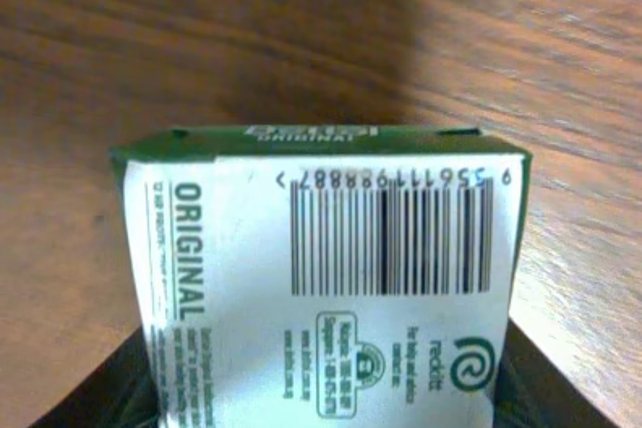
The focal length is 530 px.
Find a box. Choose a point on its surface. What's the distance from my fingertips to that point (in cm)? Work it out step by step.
Where the fingertips would meet: pixel (305, 335), depth ~ 9.5 cm
Box: pixel (323, 235), depth ~ 6.6 cm
Forward = object depth - fingertip depth = 6.6 - 9.5 = -2.9 cm
Right of the fingertips ~ 0.2 cm
Down from the fingertips ~ -2.3 cm
Straight-line distance = sqrt(forward**2 + right**2 + down**2) = sqrt((-2.9)**2 + 0.2**2 + (-2.3)**2) = 3.7 cm
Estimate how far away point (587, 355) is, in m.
0.122
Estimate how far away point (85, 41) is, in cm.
10.6
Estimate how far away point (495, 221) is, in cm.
6.6
